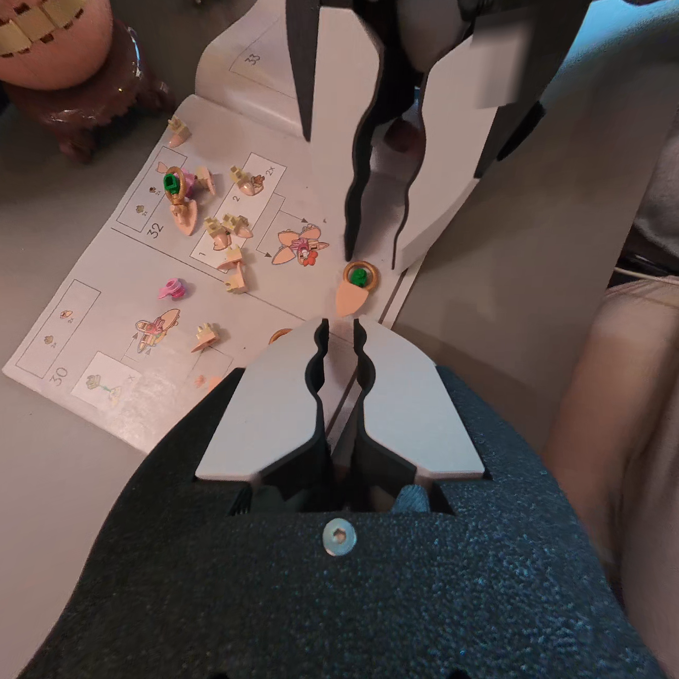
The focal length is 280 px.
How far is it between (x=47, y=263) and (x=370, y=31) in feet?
0.659

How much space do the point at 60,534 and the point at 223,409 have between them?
143 mm

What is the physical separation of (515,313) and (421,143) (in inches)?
4.57

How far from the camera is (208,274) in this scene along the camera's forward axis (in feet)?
0.532

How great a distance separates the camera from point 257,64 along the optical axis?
0.178 metres

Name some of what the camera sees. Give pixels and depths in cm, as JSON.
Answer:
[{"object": "rounded model", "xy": [73, 92], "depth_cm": 15.2}, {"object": "peach petal", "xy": [351, 300], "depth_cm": 14.9}, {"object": "open instruction booklet", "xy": [110, 294], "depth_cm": 16.1}]

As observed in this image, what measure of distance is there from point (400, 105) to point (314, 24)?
0.050m

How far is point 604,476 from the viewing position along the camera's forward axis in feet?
0.519

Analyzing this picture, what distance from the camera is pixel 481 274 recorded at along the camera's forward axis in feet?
0.526

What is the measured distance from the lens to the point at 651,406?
0.164 metres

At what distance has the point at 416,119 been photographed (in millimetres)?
173

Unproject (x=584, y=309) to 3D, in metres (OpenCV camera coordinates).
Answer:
(0.134, -0.016, 0.156)

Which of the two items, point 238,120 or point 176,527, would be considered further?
point 238,120

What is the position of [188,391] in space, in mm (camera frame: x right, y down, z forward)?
(-80, 28, 151)

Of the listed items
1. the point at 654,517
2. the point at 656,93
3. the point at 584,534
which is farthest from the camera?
the point at 656,93

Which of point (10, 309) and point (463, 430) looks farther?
point (10, 309)

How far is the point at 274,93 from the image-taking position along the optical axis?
0.572 ft

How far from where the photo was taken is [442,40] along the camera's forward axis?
110mm
